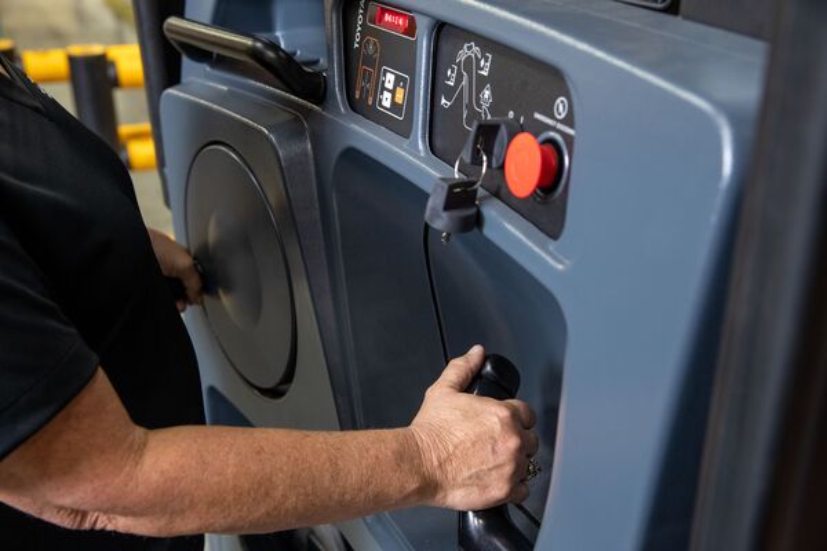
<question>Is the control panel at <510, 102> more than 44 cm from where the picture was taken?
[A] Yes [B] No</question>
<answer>[A] Yes</answer>
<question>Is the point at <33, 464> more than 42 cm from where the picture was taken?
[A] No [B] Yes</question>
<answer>[B] Yes</answer>
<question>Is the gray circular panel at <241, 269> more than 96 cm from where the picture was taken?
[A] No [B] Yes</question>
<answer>[B] Yes</answer>
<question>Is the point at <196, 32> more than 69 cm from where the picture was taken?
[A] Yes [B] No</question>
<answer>[A] Yes</answer>
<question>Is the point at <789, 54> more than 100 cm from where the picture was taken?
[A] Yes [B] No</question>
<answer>[B] No</answer>
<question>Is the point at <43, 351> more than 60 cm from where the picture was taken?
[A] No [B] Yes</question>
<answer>[B] Yes</answer>
